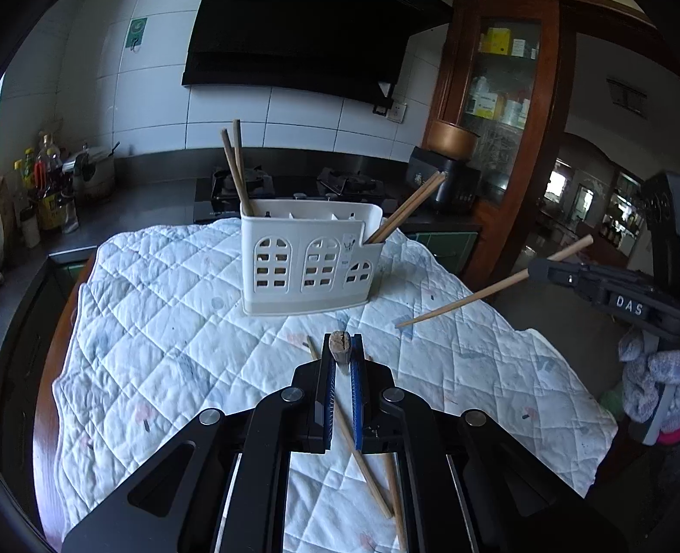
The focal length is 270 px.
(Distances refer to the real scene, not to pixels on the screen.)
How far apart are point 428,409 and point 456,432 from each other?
12 millimetres

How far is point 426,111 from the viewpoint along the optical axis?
119.5 centimetres

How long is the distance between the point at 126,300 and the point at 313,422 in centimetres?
39.7

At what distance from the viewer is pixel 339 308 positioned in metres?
0.397

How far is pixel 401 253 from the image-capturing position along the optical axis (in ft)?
1.944

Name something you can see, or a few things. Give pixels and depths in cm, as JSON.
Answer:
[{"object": "white utensil holder", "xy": [306, 259], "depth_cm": 32.6}, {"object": "quilted cloth", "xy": [168, 298], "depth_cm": 33.9}]

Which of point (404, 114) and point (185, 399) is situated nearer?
point (185, 399)

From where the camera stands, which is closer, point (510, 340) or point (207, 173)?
point (510, 340)

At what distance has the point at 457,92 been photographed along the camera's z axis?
40.96 inches

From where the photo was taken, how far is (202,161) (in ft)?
2.895

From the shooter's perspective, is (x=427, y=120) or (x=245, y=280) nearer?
(x=245, y=280)

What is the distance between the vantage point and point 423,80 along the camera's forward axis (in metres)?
1.072

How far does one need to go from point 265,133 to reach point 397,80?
0.644 metres

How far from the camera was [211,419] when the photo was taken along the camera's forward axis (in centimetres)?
6.4

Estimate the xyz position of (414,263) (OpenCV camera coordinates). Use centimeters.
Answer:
(16.2, -2.9, 56.5)

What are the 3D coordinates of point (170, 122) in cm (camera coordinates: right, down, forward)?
(-65.7, -58.8, 74.4)

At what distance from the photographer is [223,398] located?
0.240 m

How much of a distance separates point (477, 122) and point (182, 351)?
56.99 inches
